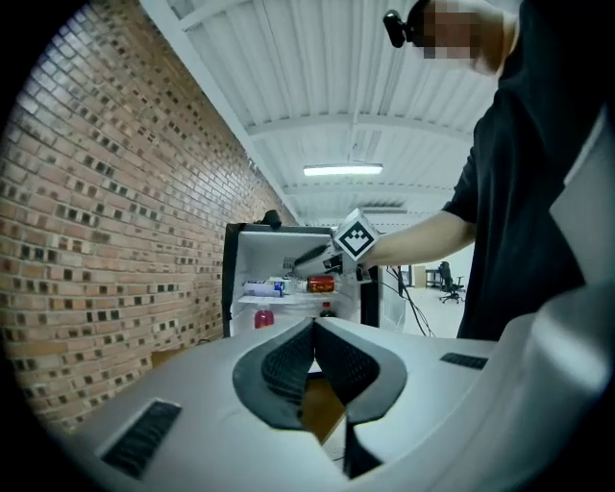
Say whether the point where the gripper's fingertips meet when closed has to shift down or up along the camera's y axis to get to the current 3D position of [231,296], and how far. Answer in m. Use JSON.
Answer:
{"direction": "down", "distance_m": 0.094}

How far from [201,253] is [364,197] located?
369.2 centimetres

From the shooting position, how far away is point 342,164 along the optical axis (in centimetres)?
191.7

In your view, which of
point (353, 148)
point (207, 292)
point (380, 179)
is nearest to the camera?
point (207, 292)

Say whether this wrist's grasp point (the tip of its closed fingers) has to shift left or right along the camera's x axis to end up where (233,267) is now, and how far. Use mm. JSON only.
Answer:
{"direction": "left", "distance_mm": 219}

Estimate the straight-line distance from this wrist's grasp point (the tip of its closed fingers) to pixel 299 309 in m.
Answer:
0.54

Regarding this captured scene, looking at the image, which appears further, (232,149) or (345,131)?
(345,131)

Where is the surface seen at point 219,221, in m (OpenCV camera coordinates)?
(-0.842, -0.206, 1.233)

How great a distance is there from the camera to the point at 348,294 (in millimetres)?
493

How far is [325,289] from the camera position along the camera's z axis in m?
0.57

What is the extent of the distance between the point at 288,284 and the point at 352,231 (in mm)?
349

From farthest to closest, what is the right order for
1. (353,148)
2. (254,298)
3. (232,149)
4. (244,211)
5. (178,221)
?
(353,148) → (244,211) → (232,149) → (178,221) → (254,298)

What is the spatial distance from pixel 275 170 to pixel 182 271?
2.51m

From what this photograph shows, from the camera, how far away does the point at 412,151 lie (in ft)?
6.23

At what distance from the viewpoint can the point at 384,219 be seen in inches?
181.20

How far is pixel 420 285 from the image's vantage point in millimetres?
5185

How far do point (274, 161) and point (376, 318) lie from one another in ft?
9.23

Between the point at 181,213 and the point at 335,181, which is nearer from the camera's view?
the point at 181,213

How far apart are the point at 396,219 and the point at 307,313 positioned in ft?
16.84

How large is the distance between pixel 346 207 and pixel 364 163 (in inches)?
92.43

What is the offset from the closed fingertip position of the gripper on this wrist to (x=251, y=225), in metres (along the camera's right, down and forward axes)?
(-0.181, -0.107, 0.305)

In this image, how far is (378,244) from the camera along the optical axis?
0.29 m

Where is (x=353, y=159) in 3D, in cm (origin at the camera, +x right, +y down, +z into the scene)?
(77.3, -148.2, 228.0)

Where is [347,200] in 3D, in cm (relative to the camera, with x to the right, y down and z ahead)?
(104.1, -117.0, 378.3)

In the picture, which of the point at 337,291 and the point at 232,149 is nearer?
the point at 337,291

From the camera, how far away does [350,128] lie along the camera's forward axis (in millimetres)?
1512

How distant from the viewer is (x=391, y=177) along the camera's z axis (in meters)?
2.73
